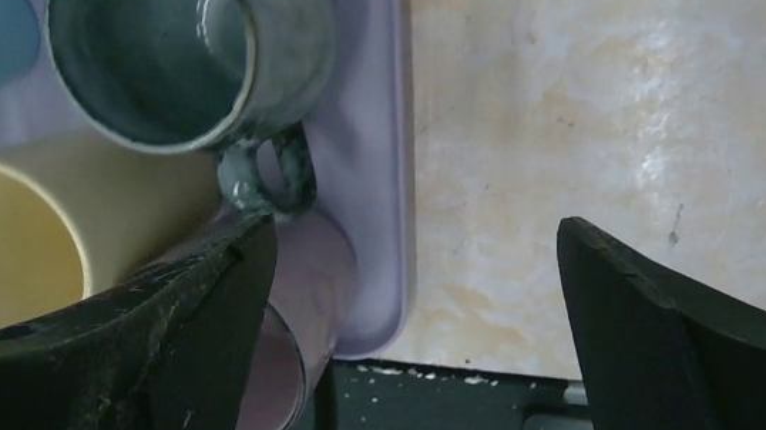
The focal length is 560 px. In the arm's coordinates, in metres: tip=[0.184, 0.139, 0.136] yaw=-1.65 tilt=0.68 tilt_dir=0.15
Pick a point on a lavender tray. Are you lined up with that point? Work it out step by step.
Lavender tray: pixel (360, 126)
Going straight down, the gripper lands at: (467, 138)
Gap right in the picture ~ -0.051 m
Gap up in the picture ~ 0.004 m
Picture right, in the arm's axes = (cos(yaw), sin(yaw)) = (cos(-1.65), sin(-1.65)) = (-0.079, -0.997)
Picture up, in the arm's axes = (-sin(yaw), cos(yaw)) = (0.997, -0.079)
Move = gap right * picture right + gap up * picture up = -0.051 * (-0.079, -0.997) + 0.004 * (0.997, -0.079) = (0.008, 0.051) m
Goal = tip + move = (0.184, 0.139) + (0.008, 0.051) = (0.192, 0.190) m
Distance to move = sqrt(0.008**2 + 0.051**2) = 0.052 m
Lined up (within 0.02 m)? 0.052 >= 0.02, so no
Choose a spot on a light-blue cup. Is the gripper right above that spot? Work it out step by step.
Light-blue cup: pixel (6, 17)
Going straight down, the gripper lands at: (467, 138)
Gap right in the picture ~ -0.223 m
Gap up in the picture ~ 0.056 m
Picture right, in the arm's axes = (cos(yaw), sin(yaw)) = (cos(-1.65), sin(-1.65)) = (-0.079, -0.997)
Picture up, in the arm's axes = (-sin(yaw), cos(yaw)) = (0.997, -0.079)
Move = gap right * picture right + gap up * picture up = -0.223 * (-0.079, -0.997) + 0.056 * (0.997, -0.079) = (0.073, 0.218) m
Goal = tip + move = (0.184, 0.139) + (0.073, 0.218) = (0.257, 0.357) m
Distance to move = sqrt(0.073**2 + 0.218**2) = 0.230 m
Lined up (within 0.02 m)? 0.230 >= 0.02, so no
